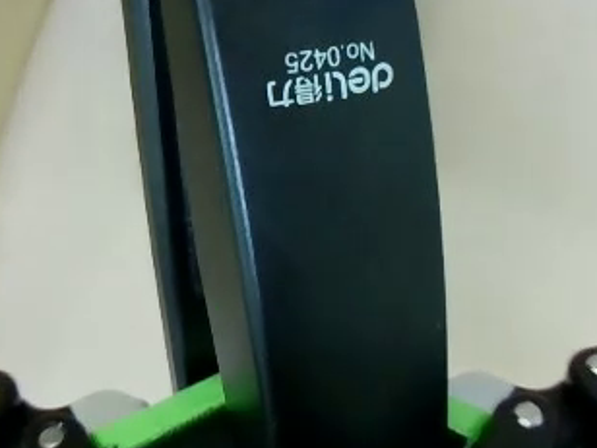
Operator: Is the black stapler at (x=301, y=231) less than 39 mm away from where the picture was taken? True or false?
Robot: false
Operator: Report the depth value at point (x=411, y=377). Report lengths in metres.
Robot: 0.105 m
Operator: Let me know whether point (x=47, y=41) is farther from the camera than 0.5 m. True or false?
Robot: false
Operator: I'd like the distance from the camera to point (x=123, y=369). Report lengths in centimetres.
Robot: 28.7 cm
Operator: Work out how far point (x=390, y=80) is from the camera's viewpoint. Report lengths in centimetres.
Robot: 9.2 cm
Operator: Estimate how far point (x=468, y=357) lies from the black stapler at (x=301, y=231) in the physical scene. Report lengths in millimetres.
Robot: 188 mm
